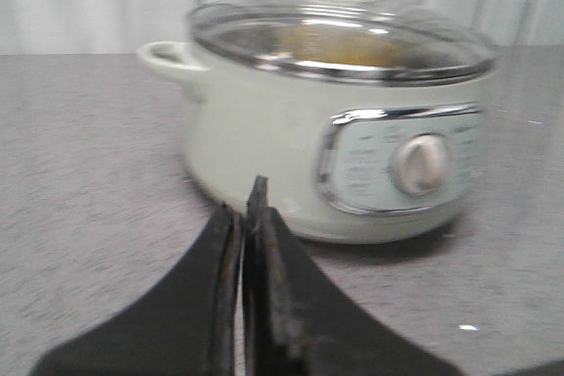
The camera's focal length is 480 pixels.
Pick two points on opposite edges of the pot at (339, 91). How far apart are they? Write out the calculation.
Physical span ≈ 26.1 cm
Edge pixels: (190, 173), (488, 41)
Span in the image = √((488 − 190)² + (173 − 41)²) = 326 px
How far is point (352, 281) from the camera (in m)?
0.32
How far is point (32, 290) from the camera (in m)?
0.30
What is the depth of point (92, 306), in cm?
29.0
